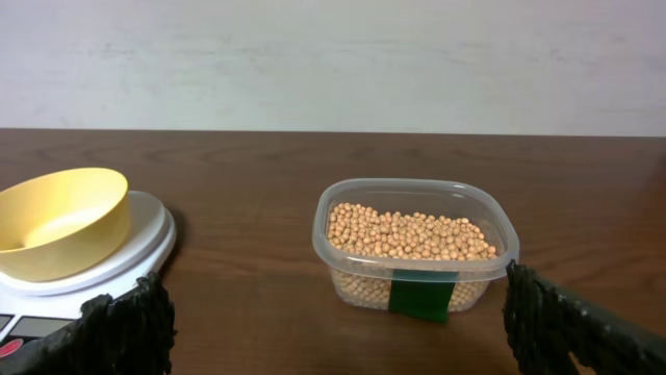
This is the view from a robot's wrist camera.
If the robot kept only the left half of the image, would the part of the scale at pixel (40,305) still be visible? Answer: Yes.
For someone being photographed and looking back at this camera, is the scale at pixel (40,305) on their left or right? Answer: Right.
